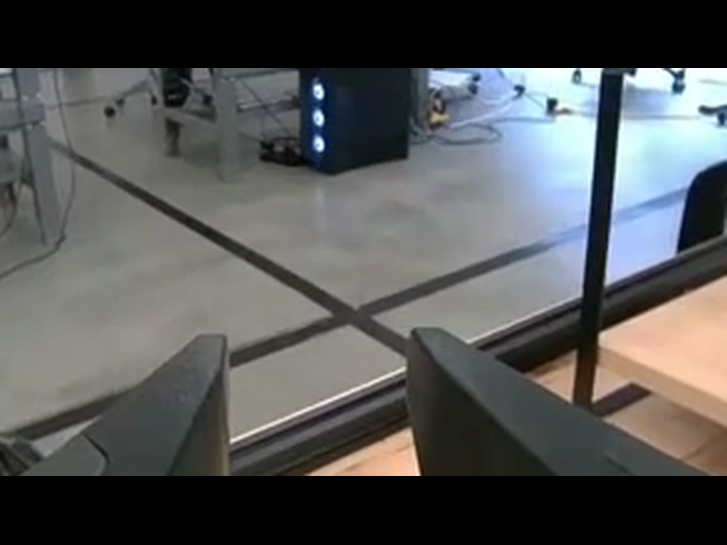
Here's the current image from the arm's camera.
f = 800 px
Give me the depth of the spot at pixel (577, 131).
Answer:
Its depth is about 4.06 m.
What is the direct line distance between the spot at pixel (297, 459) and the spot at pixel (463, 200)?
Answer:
Just about 2.83 m.
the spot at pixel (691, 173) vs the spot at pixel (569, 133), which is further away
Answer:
The spot at pixel (569, 133) is farther.
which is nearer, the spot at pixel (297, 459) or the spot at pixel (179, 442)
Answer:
The spot at pixel (179, 442) is closer to the camera.
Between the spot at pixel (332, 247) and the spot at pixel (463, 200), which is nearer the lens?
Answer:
Should be the spot at pixel (332, 247).
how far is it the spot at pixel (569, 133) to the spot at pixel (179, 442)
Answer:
The distance is about 4.13 m.
